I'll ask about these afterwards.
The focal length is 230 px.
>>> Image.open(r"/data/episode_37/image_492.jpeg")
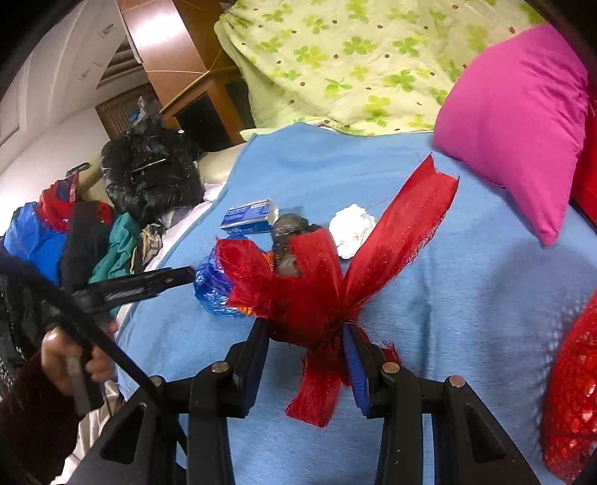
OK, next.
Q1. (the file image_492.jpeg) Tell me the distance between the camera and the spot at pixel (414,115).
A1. 57.5 centimeters

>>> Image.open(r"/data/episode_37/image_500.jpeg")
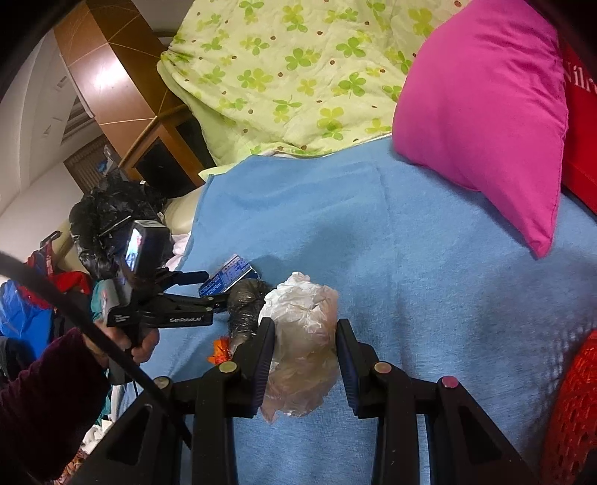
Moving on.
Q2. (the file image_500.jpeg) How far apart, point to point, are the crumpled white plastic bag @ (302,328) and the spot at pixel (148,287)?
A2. 17.7 centimeters

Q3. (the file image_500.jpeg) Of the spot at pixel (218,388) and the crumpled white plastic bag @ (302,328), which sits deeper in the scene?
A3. The crumpled white plastic bag @ (302,328)

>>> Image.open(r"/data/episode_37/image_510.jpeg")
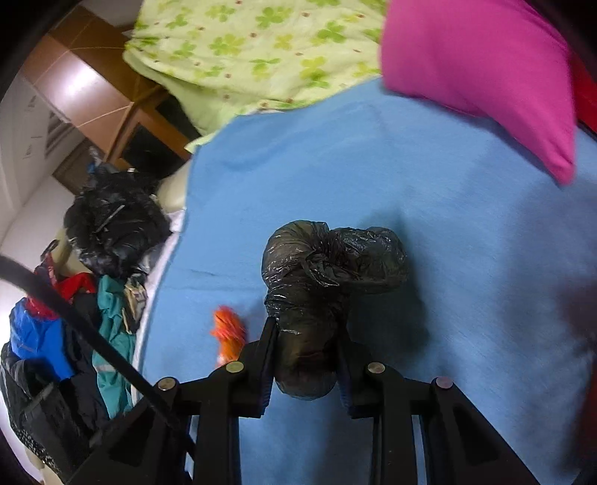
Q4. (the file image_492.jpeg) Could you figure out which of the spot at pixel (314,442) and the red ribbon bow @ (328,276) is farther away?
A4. The spot at pixel (314,442)

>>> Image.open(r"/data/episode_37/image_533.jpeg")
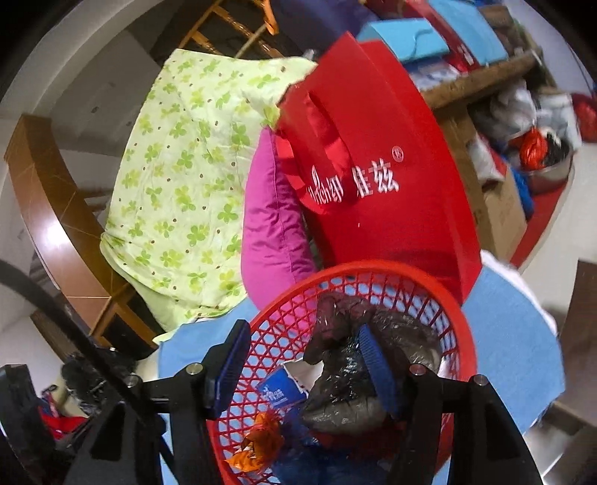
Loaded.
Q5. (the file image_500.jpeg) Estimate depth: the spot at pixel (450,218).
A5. 22.7 centimeters

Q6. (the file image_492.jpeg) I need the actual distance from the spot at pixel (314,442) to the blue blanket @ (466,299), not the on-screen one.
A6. 18.0 centimeters

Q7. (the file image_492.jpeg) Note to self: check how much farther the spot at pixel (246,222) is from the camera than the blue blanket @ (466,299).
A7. 18.7 centimeters

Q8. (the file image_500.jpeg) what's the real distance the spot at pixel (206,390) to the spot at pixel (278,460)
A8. 15.4 centimeters

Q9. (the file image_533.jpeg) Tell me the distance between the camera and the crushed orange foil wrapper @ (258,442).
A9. 12.9 centimeters

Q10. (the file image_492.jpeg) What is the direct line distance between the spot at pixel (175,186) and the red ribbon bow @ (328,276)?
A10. 71.6 centimeters

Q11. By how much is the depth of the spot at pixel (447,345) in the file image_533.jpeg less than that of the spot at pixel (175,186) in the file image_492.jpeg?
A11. 50.0 centimeters

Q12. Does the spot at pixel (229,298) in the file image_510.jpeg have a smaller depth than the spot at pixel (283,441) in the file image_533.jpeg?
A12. No

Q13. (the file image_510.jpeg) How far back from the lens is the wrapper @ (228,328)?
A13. 21.5 centimeters

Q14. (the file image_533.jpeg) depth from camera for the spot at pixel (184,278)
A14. 101.7 centimeters

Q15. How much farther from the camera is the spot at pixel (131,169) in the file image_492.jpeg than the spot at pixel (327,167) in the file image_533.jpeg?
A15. 32.7 centimeters

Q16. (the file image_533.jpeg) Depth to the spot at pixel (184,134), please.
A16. 93.5 centimeters

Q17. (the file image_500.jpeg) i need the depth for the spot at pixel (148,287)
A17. 19.5 centimeters

